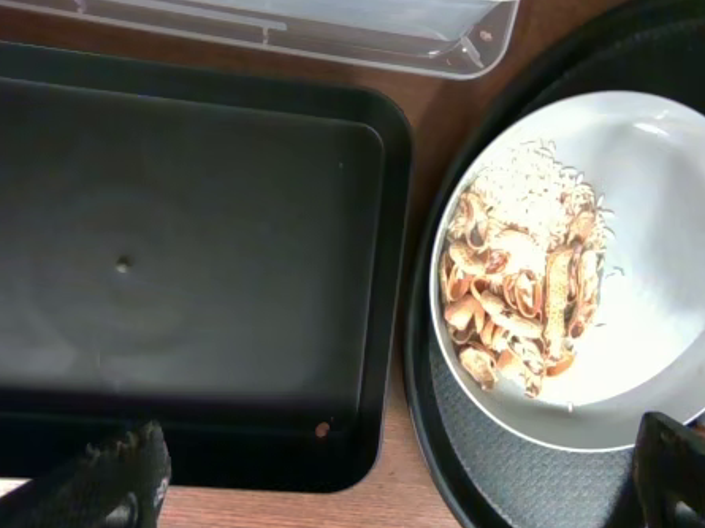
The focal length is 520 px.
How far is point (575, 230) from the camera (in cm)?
26.7
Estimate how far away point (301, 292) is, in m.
0.266
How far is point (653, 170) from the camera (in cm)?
27.3
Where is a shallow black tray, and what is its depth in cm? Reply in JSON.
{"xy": [152, 206], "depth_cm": 25.3}
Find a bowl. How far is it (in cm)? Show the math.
Pixel: (666, 348)
Edge pixels: (603, 92), (603, 449)
Apparent size = 449 - 92 = 357 px
True size ≈ 18.6 cm
Distance = focal length × true size / apparent size = 520 × 18.6 / 357 = 27.1 cm
